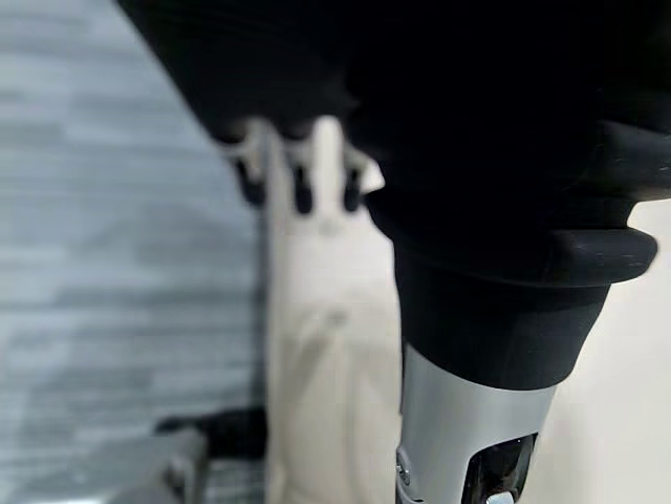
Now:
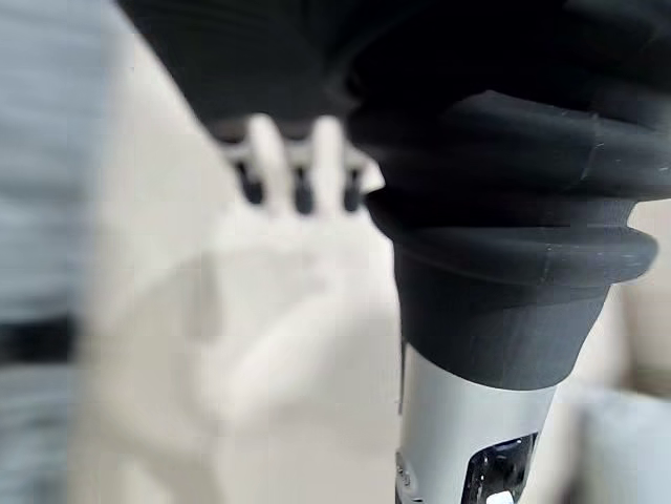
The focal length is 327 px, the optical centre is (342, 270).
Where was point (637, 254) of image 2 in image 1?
on the gripper
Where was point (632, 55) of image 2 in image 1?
on the gripper
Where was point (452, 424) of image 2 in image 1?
moved
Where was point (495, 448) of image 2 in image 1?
on the gripper
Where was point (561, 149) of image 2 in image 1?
on the gripper
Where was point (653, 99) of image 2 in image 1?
on the gripper
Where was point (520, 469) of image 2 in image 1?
on the gripper
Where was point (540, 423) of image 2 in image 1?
on the gripper
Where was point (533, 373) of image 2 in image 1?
on the gripper
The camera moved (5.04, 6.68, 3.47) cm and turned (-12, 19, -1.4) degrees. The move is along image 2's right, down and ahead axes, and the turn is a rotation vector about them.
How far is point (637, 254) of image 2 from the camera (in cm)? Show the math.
Match in image 1: it moves with the camera, so can't triangulate
Depth ≈ 6.7 cm
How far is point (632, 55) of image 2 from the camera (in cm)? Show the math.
Match in image 1: it moves with the camera, so can't triangulate
Depth ≈ 5.4 cm
